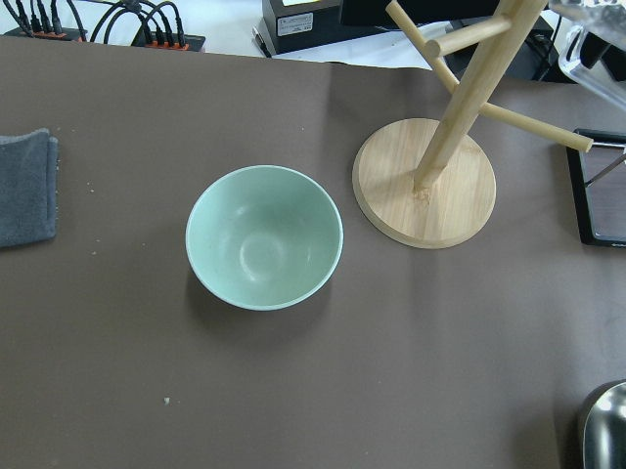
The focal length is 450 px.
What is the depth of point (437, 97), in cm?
52.3
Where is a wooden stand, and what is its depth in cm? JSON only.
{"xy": [423, 178], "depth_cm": 44.8}
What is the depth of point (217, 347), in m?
0.404
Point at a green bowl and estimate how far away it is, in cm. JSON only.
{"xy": [264, 239], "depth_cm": 43.2}
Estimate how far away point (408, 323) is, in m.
0.421
